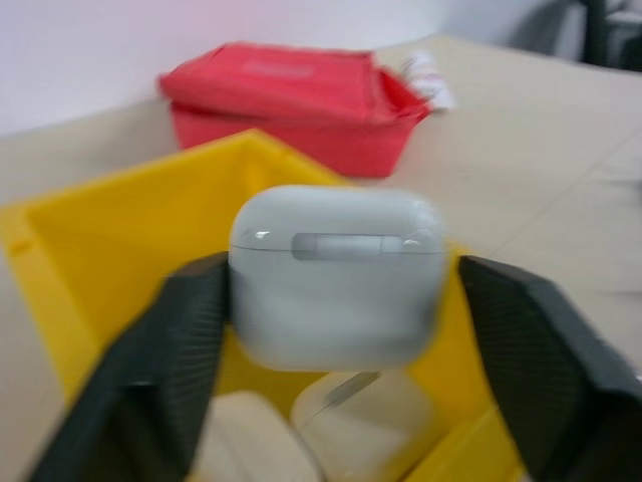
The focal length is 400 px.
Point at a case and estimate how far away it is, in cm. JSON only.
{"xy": [336, 275], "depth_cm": 8.8}
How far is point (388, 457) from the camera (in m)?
0.14
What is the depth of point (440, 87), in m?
0.48
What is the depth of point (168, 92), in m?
0.35
